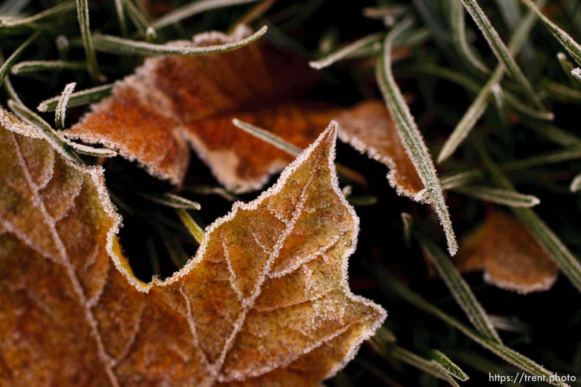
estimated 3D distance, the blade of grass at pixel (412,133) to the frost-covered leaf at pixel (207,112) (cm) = 5
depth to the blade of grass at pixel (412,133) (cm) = 15
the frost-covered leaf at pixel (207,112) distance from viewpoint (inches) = 6
